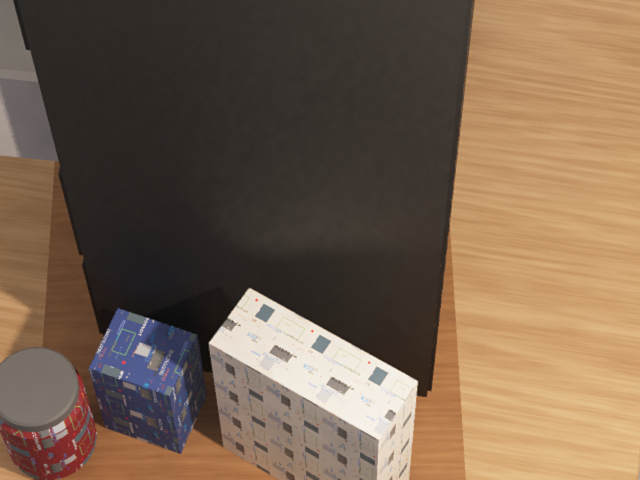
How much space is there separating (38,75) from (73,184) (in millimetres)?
145

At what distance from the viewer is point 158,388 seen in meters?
1.497

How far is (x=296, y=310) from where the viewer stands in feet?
4.961

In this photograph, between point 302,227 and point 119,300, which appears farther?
point 119,300

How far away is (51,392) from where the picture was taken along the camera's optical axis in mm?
1505

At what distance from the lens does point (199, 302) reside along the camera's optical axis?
1523 mm

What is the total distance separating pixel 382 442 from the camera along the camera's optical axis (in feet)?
4.580

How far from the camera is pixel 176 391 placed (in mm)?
1513

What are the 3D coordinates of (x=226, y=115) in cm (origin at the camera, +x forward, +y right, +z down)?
(126.5, -6.6, -8.8)

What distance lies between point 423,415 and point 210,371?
0.199m

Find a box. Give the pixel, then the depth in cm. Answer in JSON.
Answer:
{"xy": [149, 380], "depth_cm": 150.0}

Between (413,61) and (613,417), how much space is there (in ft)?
1.832

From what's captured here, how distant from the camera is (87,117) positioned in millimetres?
1291

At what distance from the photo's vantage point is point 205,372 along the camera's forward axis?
5.389 feet

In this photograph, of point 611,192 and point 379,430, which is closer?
point 379,430

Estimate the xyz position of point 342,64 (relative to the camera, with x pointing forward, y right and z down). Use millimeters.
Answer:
(1193, 15, -117)

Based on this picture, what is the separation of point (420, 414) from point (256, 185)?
1.207 feet
